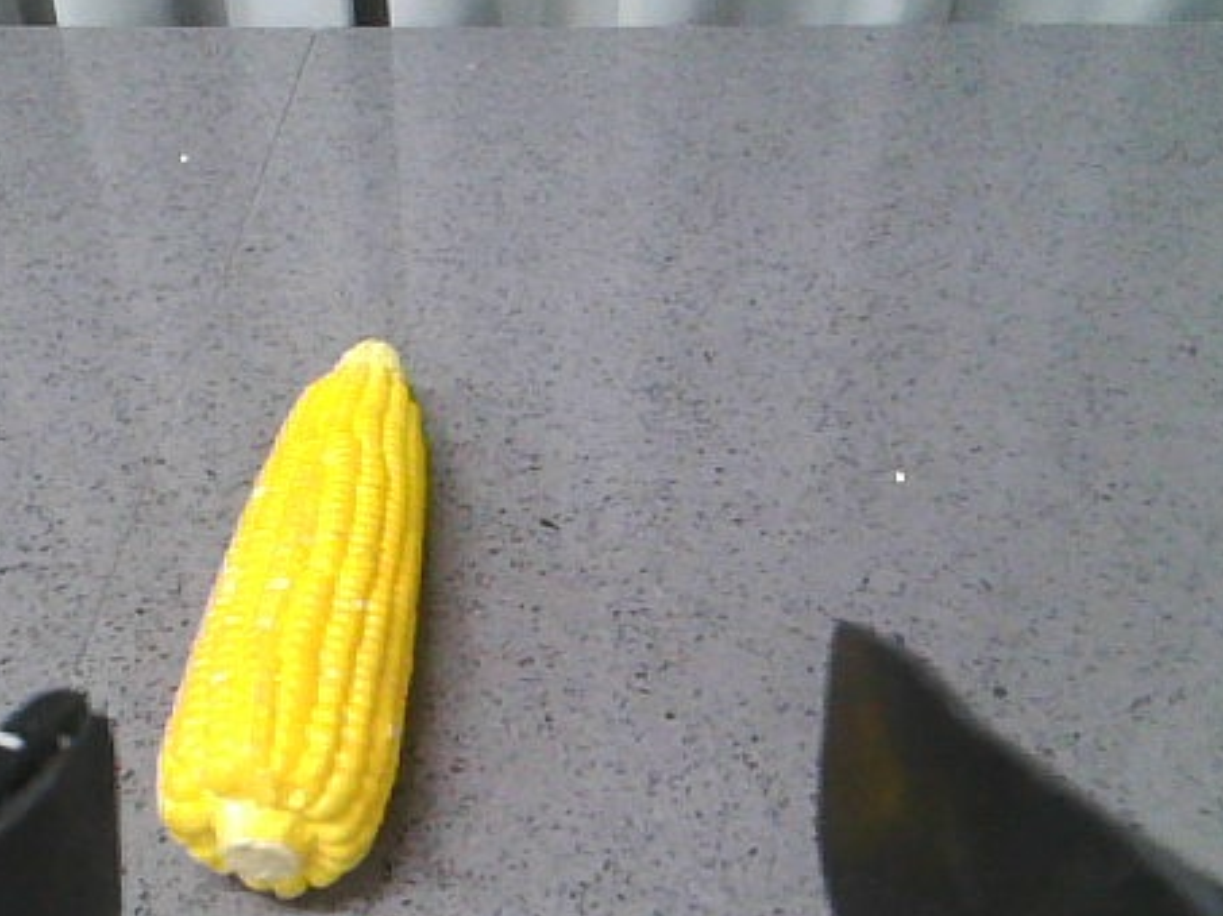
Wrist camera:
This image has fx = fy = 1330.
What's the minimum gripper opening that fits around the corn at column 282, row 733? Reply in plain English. Somewhere near 48 millimetres.
